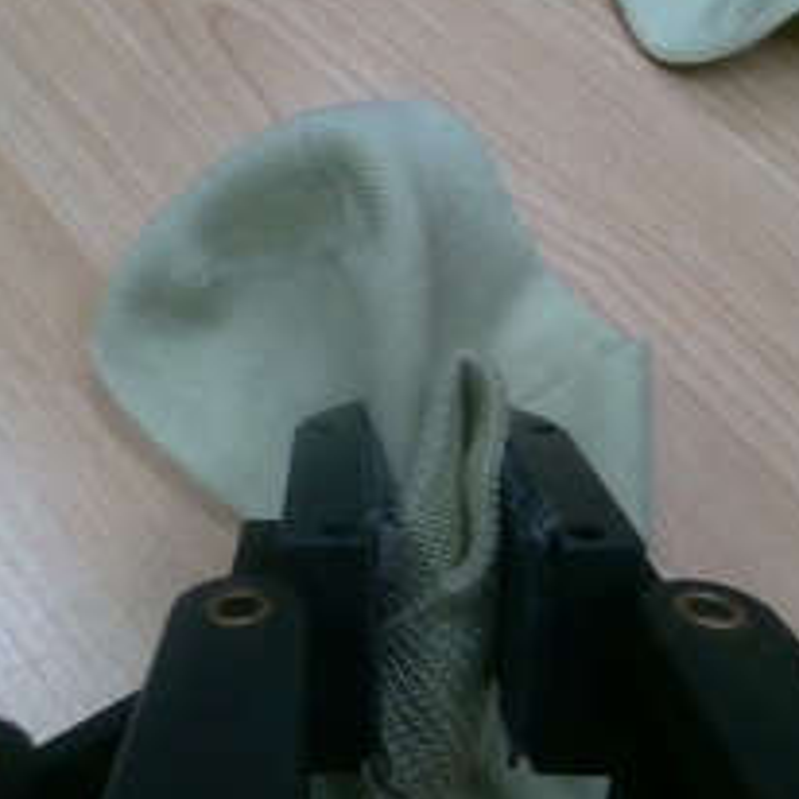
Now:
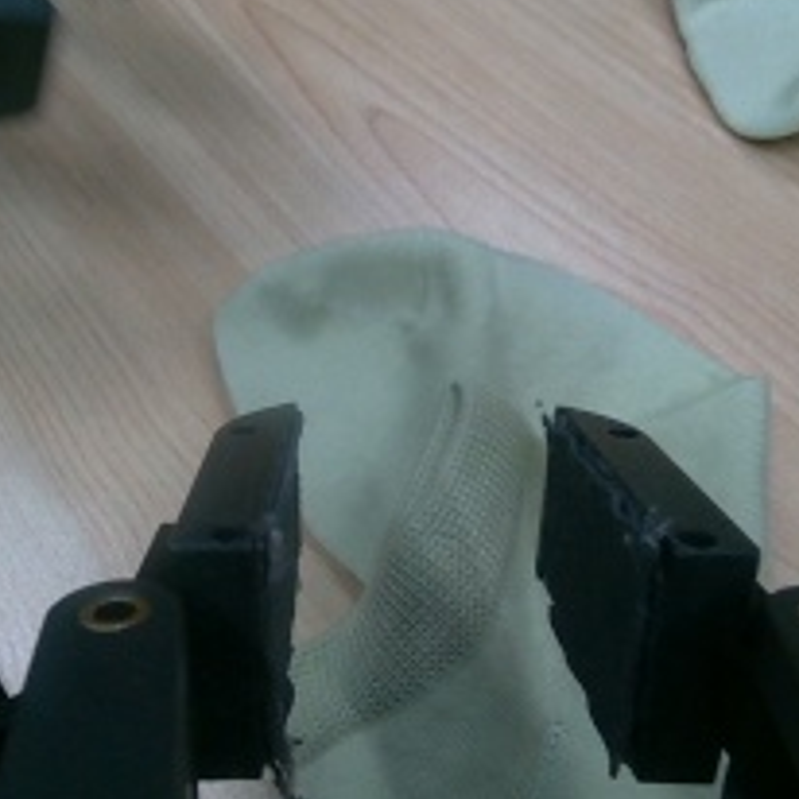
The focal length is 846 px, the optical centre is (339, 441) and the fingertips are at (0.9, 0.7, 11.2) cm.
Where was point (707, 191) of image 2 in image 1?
[617, 126]
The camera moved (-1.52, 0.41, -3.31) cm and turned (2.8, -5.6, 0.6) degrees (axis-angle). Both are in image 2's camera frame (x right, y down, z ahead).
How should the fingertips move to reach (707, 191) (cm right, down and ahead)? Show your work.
In image 1: (617, 126)
Lens distortion: small
Without the rotation = (617, 126) rotated by (-2.8, 5.6, -0.6) degrees = (703, 158)
Shift in y = 158 − 191 = -33 px
Pixels from centre = 158 − 441 = -283 px
Depth = (focal length × move down − pixels from centre × move ahead) ÷ shift = (846 × 0.41 − (-283) × (-3.31)) ÷ (-33) = (346.86 − 936.73) ÷ (-33) = -589.87 ÷ (-33) = 17.9 cm
Right of the camera = (x − centre x) × depth ÷ focal length = (707 − 339) × 17.9 ÷ 846 = 7.8 cm
Down from the camera = (y − centre y) × depth ÷ focal length = (191 − 441) × 17.9 ÷ 846 = -5.3 cm
Offset = (right, down, depth) − fingertips = (7.8, -5.3, 17.9) − (0.9, 0.7, 11.2) = (6.9, -6.0, 6.7) cm
If I closed now, would that point be between the fingertips? no
